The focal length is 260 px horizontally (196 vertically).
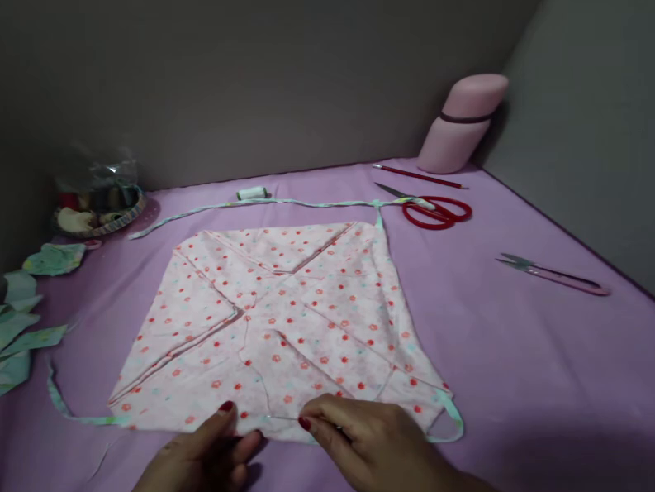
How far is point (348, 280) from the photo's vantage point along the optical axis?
330 millimetres

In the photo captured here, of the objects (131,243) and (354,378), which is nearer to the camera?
(354,378)

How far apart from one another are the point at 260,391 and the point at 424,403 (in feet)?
0.483

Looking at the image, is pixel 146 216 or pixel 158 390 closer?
pixel 158 390

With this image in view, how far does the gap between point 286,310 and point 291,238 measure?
146 mm

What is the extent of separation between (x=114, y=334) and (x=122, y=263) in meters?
0.145

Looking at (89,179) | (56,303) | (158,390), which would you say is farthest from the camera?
(89,179)

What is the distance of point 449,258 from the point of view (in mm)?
373

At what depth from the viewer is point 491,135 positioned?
0.481m

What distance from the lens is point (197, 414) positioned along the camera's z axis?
0.200m

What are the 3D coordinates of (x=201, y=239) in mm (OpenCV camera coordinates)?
(-196, -15, 373)

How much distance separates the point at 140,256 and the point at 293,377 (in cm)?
31.7

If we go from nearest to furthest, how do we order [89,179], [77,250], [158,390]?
1. [158,390]
2. [77,250]
3. [89,179]

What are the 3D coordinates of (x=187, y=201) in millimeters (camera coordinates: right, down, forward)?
(-272, -117, 464)

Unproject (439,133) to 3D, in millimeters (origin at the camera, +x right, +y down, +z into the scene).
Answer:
(172, -238, 479)

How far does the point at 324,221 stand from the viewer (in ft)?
1.392

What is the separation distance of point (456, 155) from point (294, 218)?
12.04 inches

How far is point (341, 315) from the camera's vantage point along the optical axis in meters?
0.287

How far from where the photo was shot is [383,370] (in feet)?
0.852

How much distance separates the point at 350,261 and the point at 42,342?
1.333ft

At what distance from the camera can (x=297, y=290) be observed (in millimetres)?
315

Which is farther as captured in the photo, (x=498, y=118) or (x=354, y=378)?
(x=498, y=118)

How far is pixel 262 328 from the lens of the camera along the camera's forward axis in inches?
10.92
